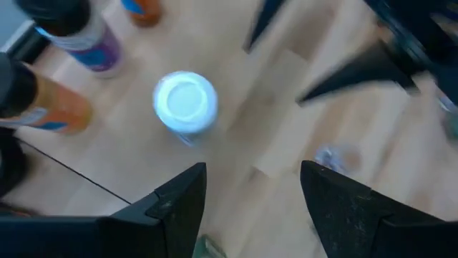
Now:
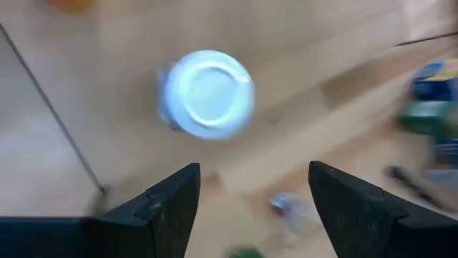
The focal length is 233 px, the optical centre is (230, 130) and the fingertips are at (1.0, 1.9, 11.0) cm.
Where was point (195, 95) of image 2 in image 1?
[173, 106]
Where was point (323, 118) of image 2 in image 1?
[309, 70]
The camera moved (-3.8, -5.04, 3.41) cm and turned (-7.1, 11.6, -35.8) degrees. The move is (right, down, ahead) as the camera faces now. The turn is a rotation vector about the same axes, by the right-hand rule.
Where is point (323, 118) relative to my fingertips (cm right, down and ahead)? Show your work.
In image 1: (309, 70)
Lens distortion: small
Without the rotation = (309, 70) rotated by (7.1, -11.6, 35.8) degrees = (291, 87)
Disparity in x = 291 - 323 = -32 px
Pixels from centre = 291 - 230 = 61 px
Depth = (focal length × move right - pixels from centre × move ahead) / disparity = (233 × (-3.8) - 61 × 3.41) / (-32) = (-885.4 - 208.01) / (-32) = -1093.41 / (-32) = 34.2 cm
Right of the camera ≈ 13.8 cm
Down from the camera ≈ -1.8 cm
From the fingertips = (right, down, depth) - fingertips = (13.8, -1.8, 34.2) - (1.0, 1.9, 11.0) = (12.8, -3.7, 23.2) cm
Between the fingers? no
